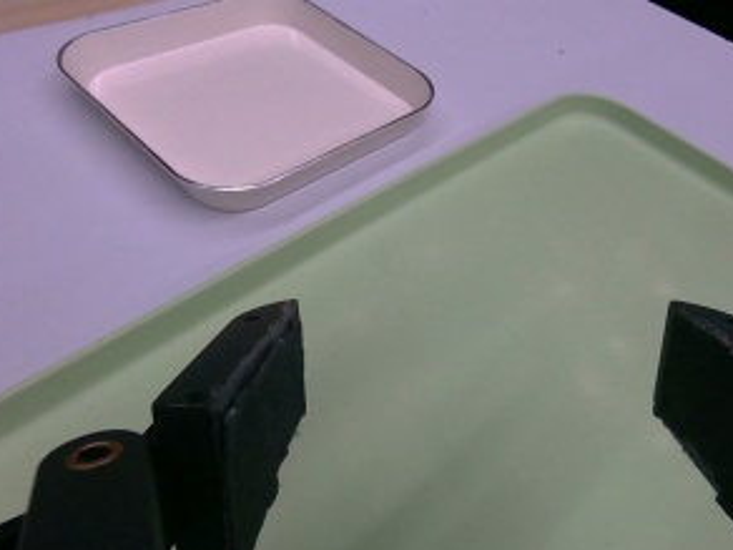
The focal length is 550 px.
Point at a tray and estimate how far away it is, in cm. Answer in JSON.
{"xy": [247, 89], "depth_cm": 30.6}
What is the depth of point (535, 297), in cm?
23.8
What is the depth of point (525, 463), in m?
0.190
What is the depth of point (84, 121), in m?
0.270
